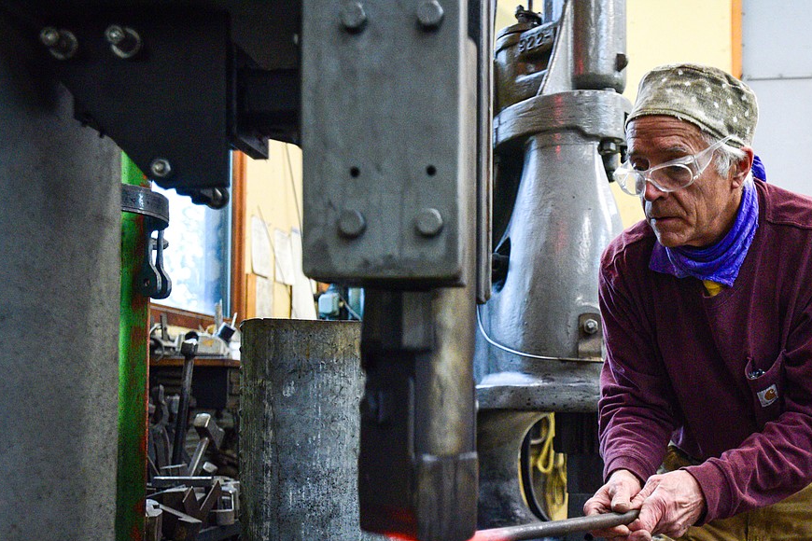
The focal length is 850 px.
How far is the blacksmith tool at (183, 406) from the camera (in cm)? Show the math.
Edge pixels: (191, 330), (174, 464)
True size across the line of sight ≈ 39.4 cm
Size in pixels = √((191 - 174)² + (464 - 330)²) = 135 px
Distance from the camera = focal length · true size / size in pixels = 850 · 39.4 / 135 = 248.1 cm
